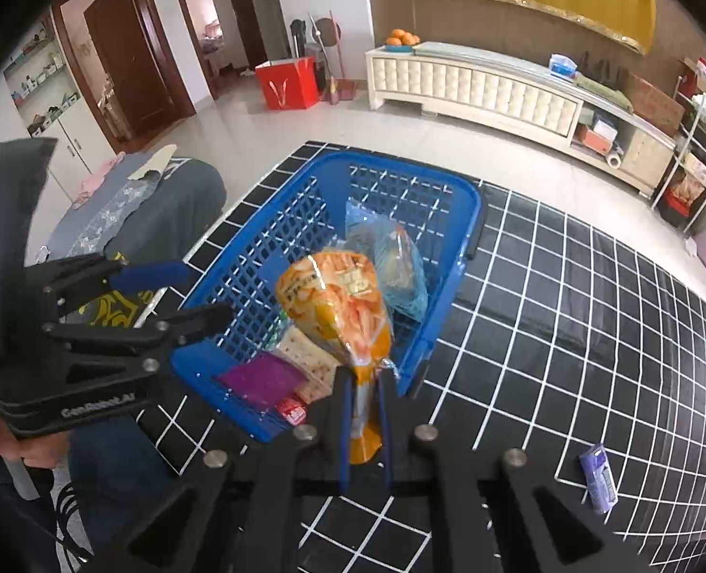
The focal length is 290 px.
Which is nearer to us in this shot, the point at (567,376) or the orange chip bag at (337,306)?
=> the orange chip bag at (337,306)
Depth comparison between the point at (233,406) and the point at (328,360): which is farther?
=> the point at (328,360)
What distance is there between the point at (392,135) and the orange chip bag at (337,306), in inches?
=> roughly 57.1 inches
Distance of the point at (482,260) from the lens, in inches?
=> roughly 13.5 inches
